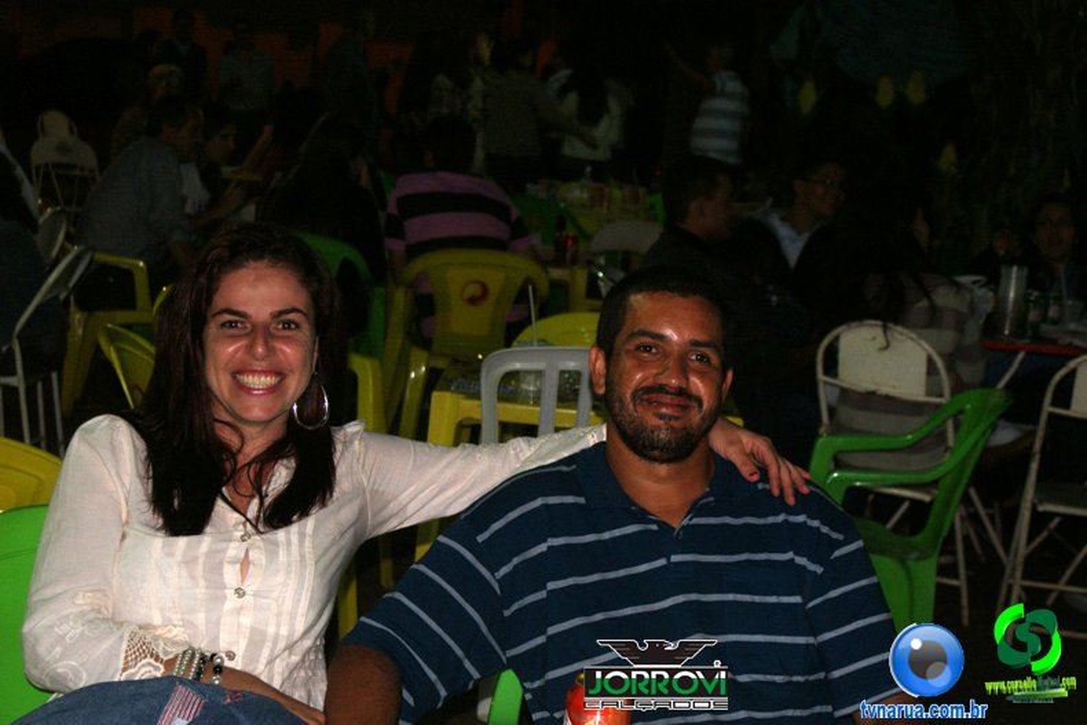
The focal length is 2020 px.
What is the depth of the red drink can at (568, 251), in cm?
715.0
